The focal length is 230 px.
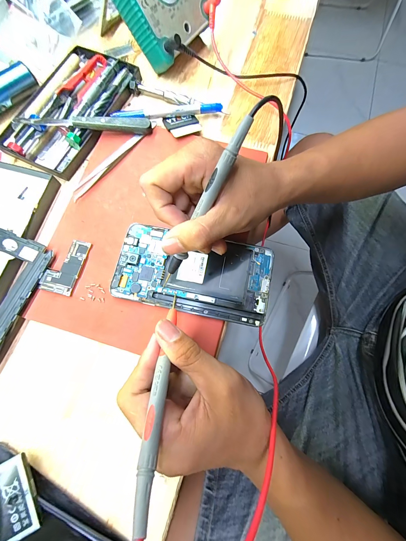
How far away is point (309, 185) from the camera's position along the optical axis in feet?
0.678

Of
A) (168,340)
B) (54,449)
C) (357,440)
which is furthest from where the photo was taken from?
(357,440)

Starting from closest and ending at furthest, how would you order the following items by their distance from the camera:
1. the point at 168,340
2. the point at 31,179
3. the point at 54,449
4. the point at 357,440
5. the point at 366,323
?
the point at 168,340 → the point at 54,449 → the point at 31,179 → the point at 357,440 → the point at 366,323

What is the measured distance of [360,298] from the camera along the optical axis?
0.397 metres

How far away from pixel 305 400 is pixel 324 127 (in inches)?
67.55

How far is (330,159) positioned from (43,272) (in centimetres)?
29.3

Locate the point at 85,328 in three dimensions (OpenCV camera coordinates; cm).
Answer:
(-11.1, 5.5, 21.7)

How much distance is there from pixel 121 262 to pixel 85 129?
0.169m

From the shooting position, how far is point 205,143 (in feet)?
0.514

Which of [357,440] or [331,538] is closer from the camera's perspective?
[331,538]

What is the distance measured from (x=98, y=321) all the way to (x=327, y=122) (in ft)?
5.999

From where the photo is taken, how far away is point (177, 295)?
8.55 inches

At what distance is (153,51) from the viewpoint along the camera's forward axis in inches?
10.81

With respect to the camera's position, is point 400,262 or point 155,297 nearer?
point 155,297

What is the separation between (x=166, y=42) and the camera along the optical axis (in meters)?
0.268

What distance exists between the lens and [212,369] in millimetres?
156

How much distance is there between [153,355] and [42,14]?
0.418m

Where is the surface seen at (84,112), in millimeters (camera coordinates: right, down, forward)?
(-142, -189, 277)

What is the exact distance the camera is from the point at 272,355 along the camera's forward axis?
91.6cm

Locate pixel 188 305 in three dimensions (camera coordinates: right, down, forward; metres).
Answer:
(-0.014, 0.033, 0.216)

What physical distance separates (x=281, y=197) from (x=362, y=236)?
12.27 inches

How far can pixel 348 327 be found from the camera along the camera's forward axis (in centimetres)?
39.5

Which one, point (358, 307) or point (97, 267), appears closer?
point (97, 267)
